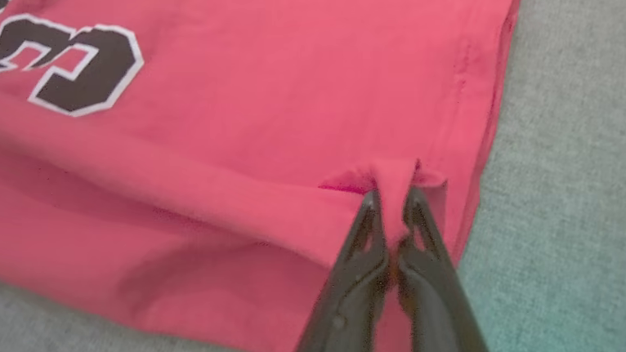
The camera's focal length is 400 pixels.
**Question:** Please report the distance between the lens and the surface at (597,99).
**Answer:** Roughly 0.138 m

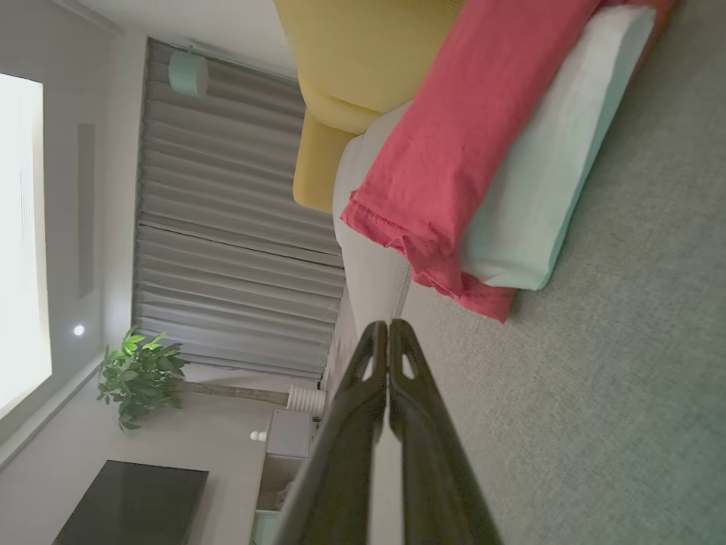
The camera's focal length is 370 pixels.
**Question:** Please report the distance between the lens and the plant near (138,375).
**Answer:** Roughly 3.103 m

